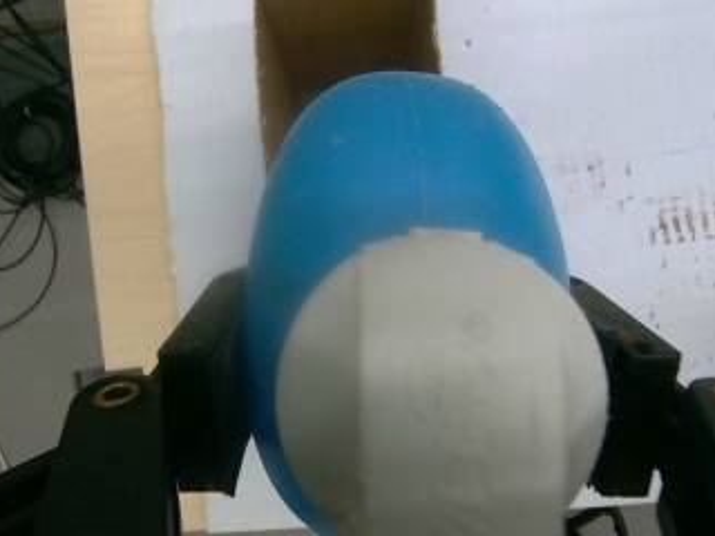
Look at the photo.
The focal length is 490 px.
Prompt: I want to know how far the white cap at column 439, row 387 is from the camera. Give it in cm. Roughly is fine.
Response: 5

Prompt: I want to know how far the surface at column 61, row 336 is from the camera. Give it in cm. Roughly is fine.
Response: 117

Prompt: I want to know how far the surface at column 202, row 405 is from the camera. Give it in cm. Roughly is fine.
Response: 7

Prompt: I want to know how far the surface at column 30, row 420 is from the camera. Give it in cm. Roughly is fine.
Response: 118

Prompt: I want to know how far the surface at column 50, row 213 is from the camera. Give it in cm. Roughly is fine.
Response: 116

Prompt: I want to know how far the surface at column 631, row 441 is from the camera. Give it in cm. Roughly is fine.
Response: 7

